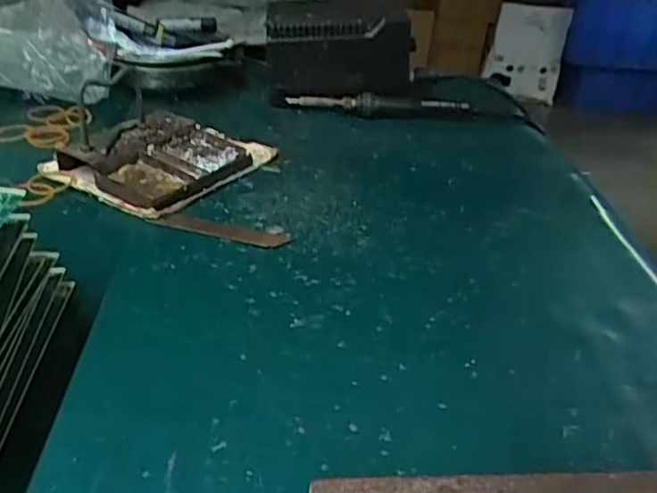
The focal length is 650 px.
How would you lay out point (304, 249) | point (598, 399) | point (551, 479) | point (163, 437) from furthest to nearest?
point (304, 249)
point (598, 399)
point (163, 437)
point (551, 479)

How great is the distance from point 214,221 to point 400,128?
0.836 feet

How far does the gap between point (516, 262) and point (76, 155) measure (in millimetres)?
328

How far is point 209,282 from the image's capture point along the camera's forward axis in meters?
0.40

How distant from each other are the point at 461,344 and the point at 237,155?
0.26 metres

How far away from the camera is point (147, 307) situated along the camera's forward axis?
14.41 inches

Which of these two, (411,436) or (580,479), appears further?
(411,436)

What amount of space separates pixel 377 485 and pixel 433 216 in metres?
0.28

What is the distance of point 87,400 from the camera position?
0.30 metres

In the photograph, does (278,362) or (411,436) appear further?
(278,362)

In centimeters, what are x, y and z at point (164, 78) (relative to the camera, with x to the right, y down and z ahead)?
(-16.1, -16.6, 63.8)

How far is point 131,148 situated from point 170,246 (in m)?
0.12

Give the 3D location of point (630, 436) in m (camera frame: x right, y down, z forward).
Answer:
(0.141, 0.089, 0.303)

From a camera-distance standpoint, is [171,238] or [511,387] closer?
[511,387]

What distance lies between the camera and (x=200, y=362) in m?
0.33

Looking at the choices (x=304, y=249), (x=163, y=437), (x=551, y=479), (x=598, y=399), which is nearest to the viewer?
(x=551, y=479)

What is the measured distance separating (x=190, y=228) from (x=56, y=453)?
200 mm

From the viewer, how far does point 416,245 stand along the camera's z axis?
0.45 meters

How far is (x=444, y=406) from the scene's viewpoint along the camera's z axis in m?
0.32

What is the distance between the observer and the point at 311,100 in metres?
0.66

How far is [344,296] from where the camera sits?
389 millimetres

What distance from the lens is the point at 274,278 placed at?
40.2 centimetres

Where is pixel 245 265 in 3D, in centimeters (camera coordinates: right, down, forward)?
(-5.3, 1.2, 41.3)
